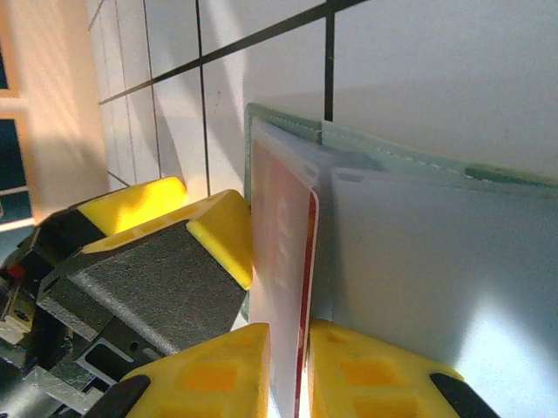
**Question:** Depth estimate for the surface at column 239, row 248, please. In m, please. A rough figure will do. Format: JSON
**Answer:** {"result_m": 0.13}

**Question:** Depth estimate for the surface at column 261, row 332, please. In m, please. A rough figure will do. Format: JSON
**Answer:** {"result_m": 0.08}

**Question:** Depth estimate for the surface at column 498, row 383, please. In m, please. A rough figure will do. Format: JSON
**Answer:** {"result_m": 0.07}

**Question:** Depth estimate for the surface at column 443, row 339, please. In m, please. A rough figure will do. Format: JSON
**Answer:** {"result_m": 0.08}

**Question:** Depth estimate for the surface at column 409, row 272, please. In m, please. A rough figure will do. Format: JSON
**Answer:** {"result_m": 0.08}

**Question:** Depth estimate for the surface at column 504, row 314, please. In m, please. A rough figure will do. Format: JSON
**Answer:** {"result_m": 0.07}

